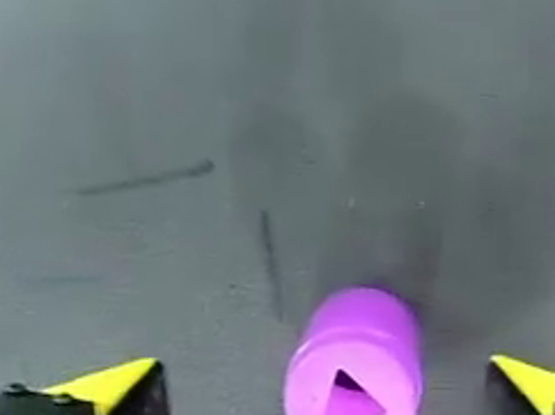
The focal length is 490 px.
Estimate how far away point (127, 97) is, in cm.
16.0
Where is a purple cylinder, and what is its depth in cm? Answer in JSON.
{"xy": [352, 393], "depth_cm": 10.2}
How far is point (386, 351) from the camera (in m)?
0.099
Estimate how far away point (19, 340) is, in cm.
16.6
